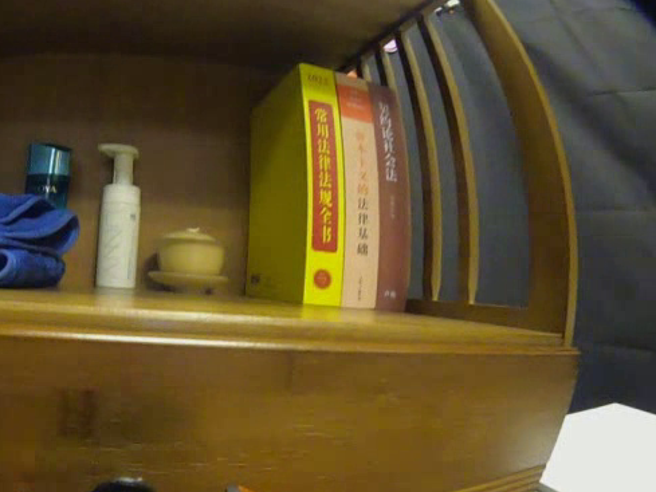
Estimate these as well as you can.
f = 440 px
1. Tell me how far into the scene the spot at pixel 35,361 sits, measured from the camera.
12.5 cm
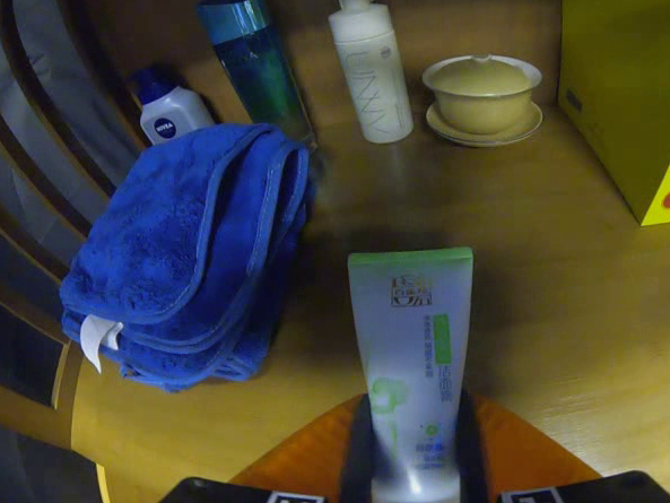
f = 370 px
2. Tell me how far into the scene the spot at pixel 353,191 sits, measured from the camera.
31.5 cm
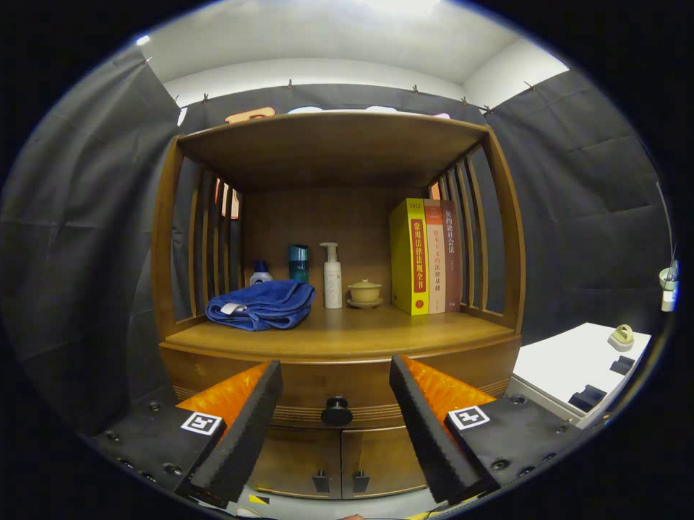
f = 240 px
3. Tell me how far into the scene the spot at pixel 394,320 sits, measured from the camera.
45.4 cm
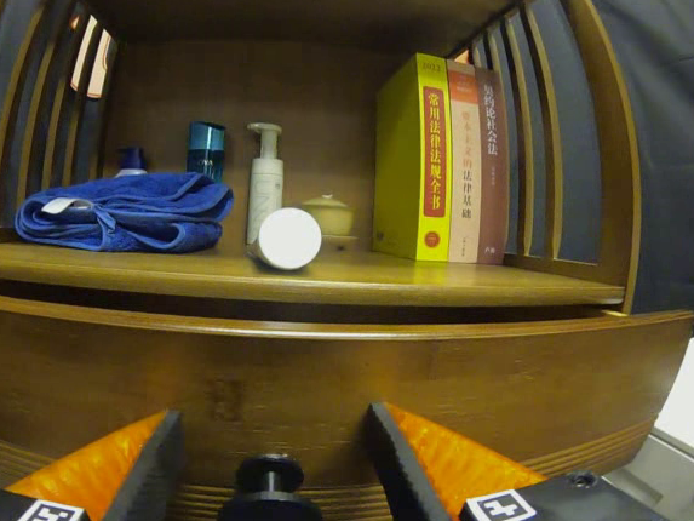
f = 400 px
4. Tell me how far into the scene the spot at pixel 412,99 sits, measured from the camera.
46.0 cm
